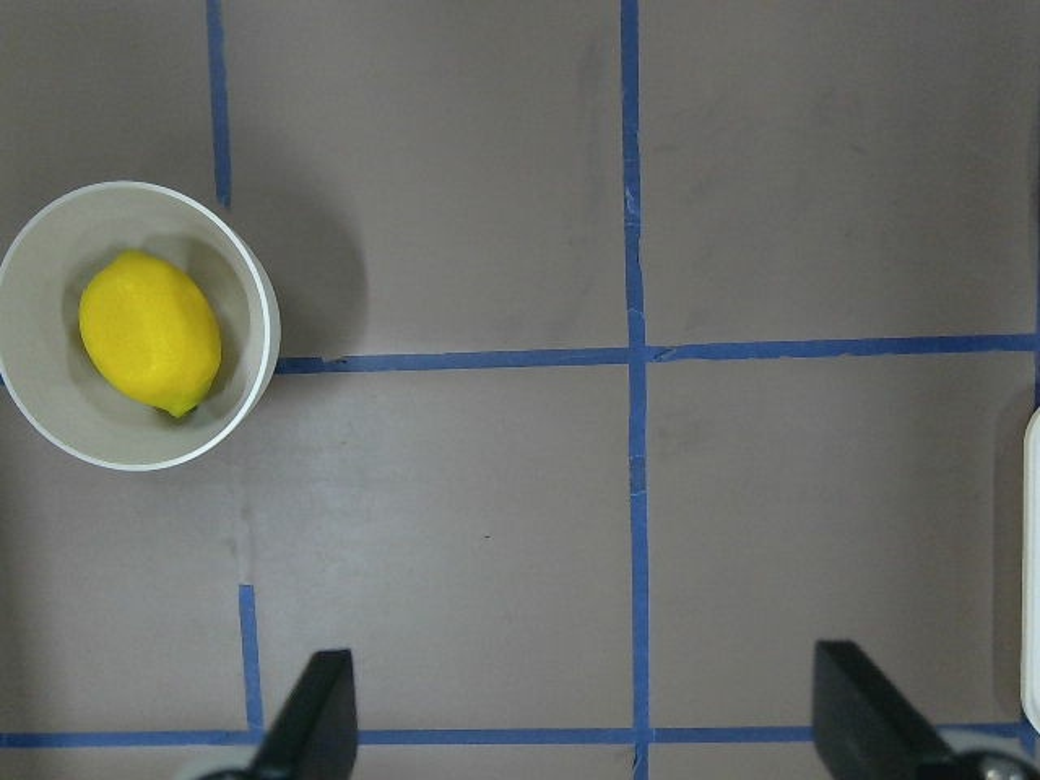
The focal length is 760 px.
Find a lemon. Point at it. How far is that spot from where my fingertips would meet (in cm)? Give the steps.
Where the fingertips would meet: pixel (578, 662), depth ≈ 16.0 cm
Lemon: pixel (151, 333), depth ≈ 40.5 cm
Forward = object depth − fingertip depth = 40.5 − 16.0 = 24.5 cm
Right of the fingertips ≈ -21.1 cm
Down from the fingertips ≈ -8.8 cm
Straight-line distance = √(forward² + right² + down²) = √(24.5² + (-21.1)² + (-8.8)²) = 33.5 cm
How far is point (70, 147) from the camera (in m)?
0.456
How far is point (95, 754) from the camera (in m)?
0.491
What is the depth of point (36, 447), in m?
0.476
